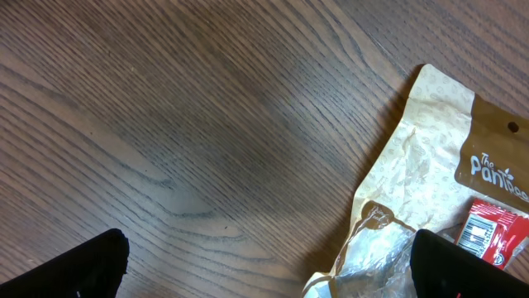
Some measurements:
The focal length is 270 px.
[request] Check whether the tan snack bag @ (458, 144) sits less than 0.12 m away from the jaw tips.
[reply] Nope.
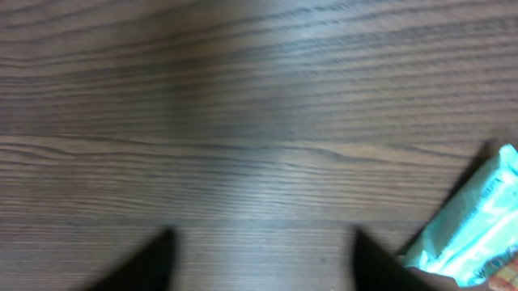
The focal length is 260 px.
[request] Check whether the packet @ (463, 245) sits less than 0.094 m away from the jaw tips.
[reply] Nope.
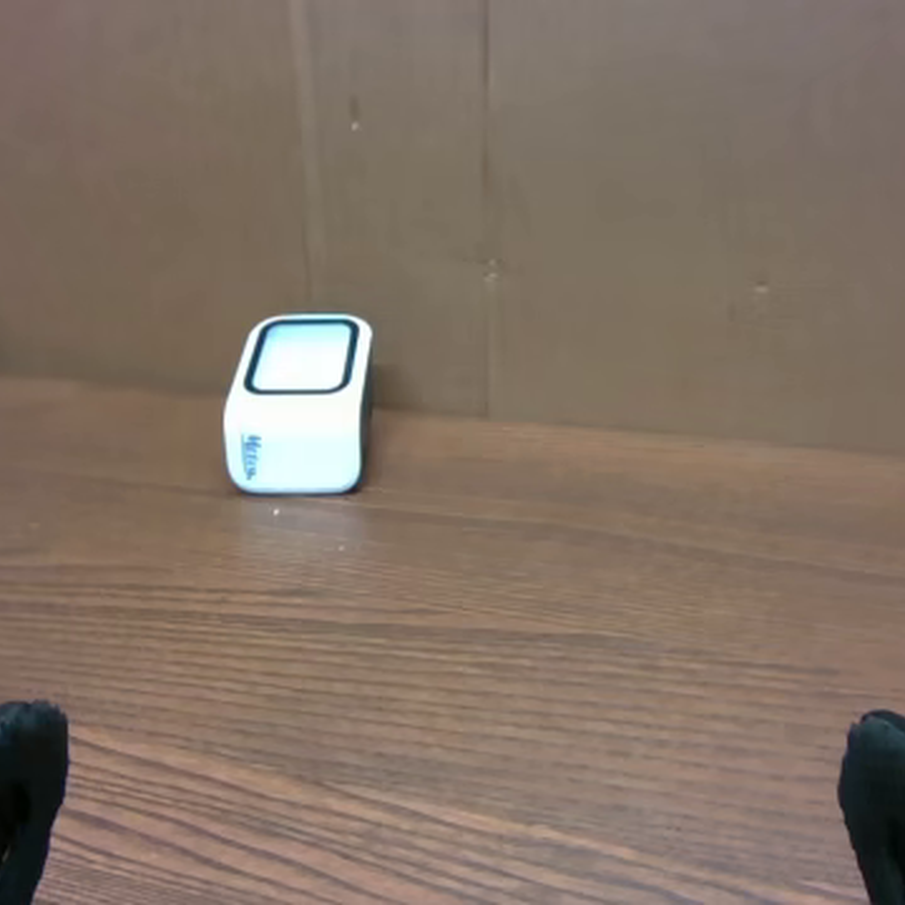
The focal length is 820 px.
[request] Check whether the small white box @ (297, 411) sits less than 0.2 m away from the jaw tips.
[reply] Nope.
